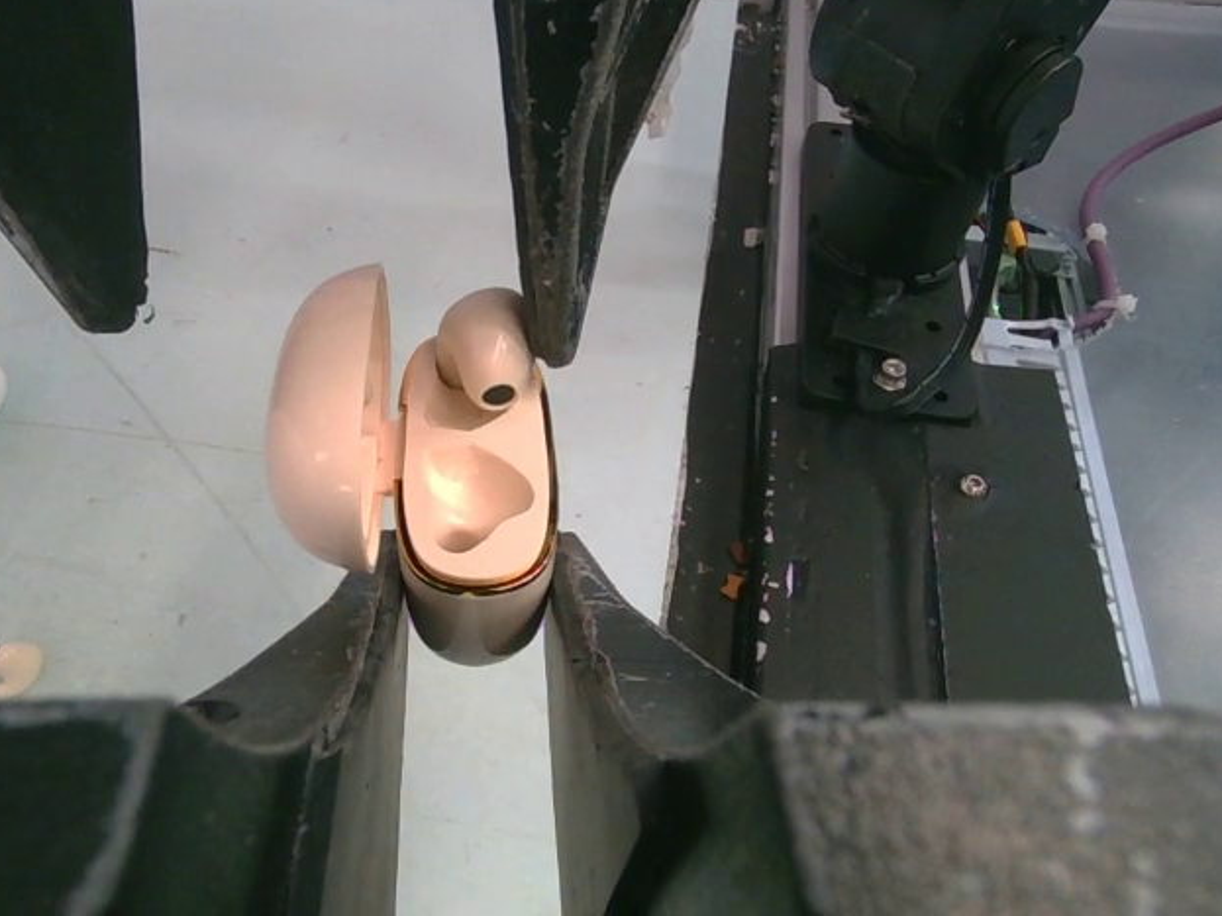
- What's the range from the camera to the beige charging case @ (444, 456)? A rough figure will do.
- Approx. 5 inches
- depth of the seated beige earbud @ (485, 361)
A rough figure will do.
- Approx. 5 inches
